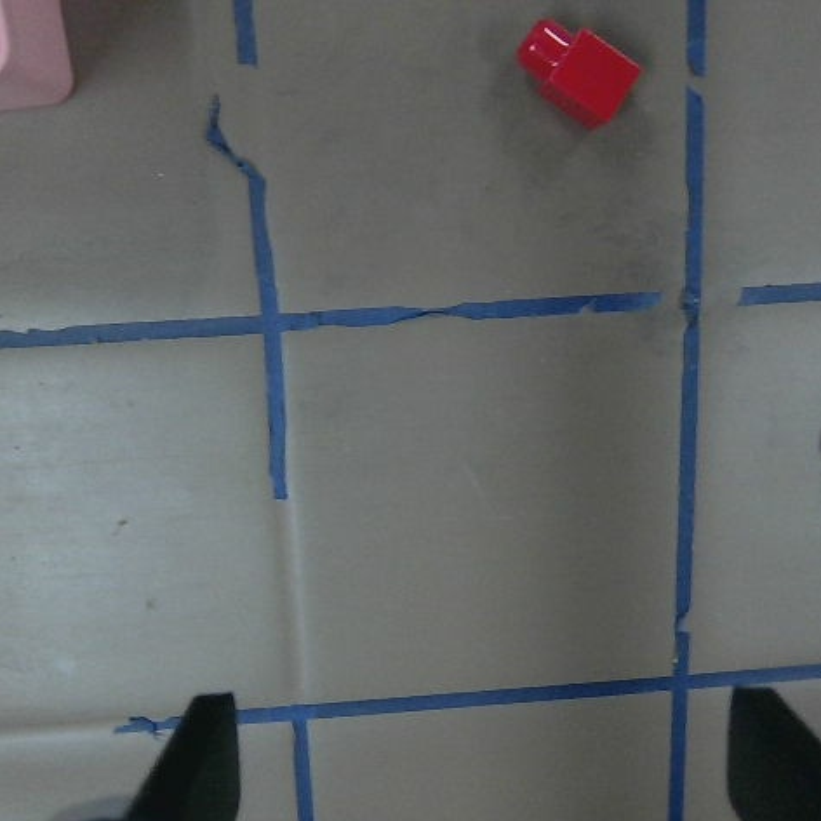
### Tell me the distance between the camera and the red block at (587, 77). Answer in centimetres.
approximately 39.9 centimeters

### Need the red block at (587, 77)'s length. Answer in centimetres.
approximately 5.7 centimeters

